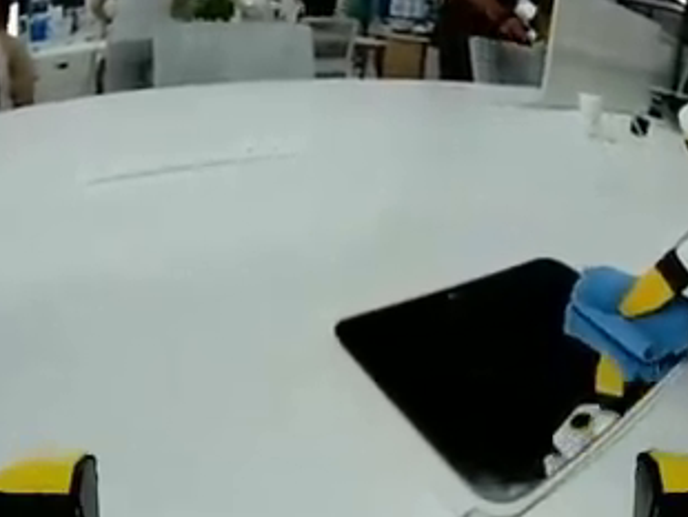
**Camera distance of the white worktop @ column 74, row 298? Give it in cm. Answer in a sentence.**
The white worktop @ column 74, row 298 has a depth from the camera of 32.5 centimetres.

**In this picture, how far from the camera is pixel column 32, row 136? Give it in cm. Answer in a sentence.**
In this image, the depth of pixel column 32, row 136 is roughly 77.4 centimetres.

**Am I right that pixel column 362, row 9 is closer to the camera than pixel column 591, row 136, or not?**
nope

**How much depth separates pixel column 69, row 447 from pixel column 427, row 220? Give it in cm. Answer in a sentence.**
The range offset of pixel column 427, row 220 beyond pixel column 69, row 447 is 28.1 centimetres.

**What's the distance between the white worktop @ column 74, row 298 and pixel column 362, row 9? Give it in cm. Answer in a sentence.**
As the crow flies, the white worktop @ column 74, row 298 to pixel column 362, row 9 is 489.2 centimetres.

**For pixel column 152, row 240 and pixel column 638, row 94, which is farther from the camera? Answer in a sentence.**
Of the pair pixel column 152, row 240 and pixel column 638, row 94, the one farther out is pixel column 638, row 94.

